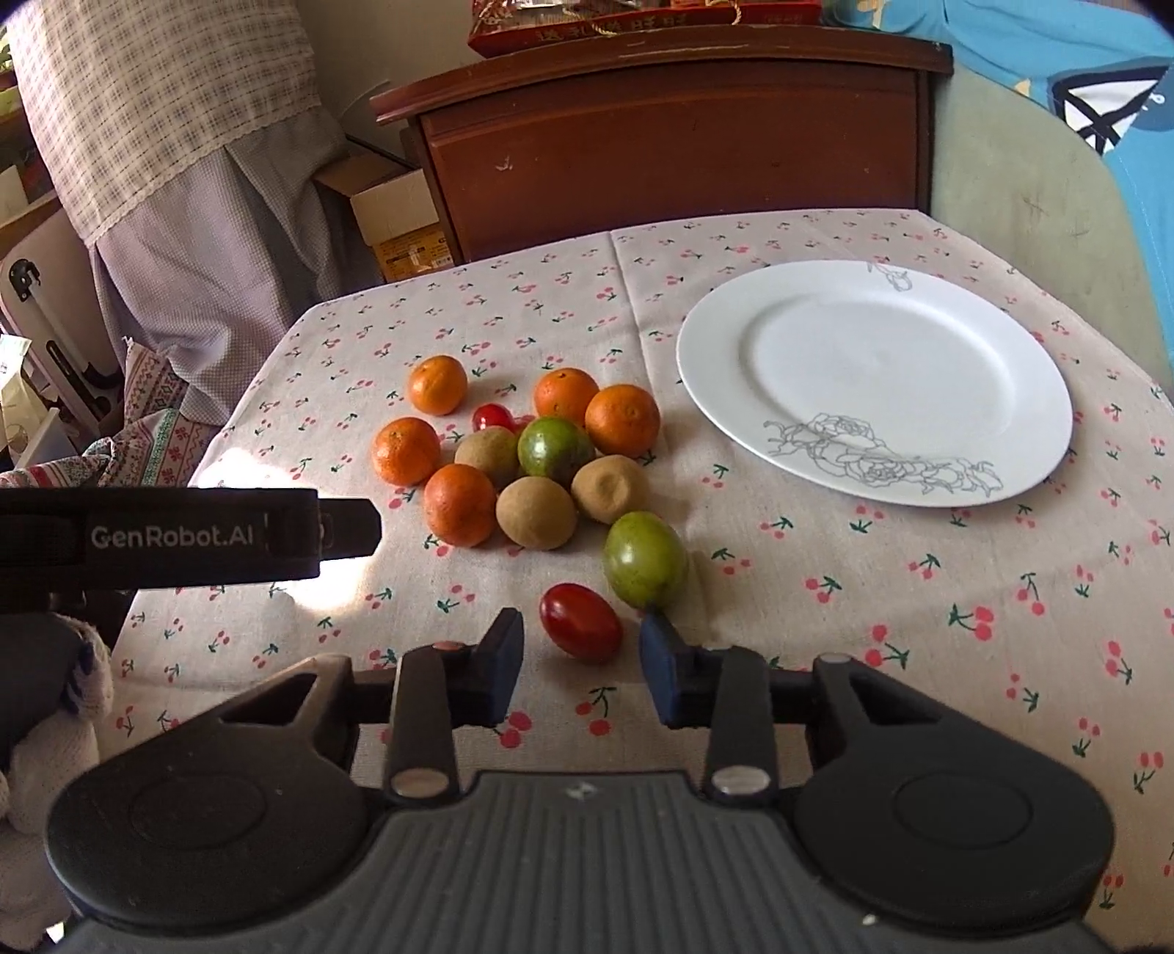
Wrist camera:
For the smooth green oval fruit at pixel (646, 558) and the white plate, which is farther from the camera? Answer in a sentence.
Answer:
That would be the white plate.
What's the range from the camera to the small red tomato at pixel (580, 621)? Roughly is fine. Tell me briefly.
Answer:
Roughly 16 cm from the viewpoint.
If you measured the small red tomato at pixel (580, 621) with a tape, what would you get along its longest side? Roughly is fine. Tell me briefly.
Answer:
Best guess, 3 cm.
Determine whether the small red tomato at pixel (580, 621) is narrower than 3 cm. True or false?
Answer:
true
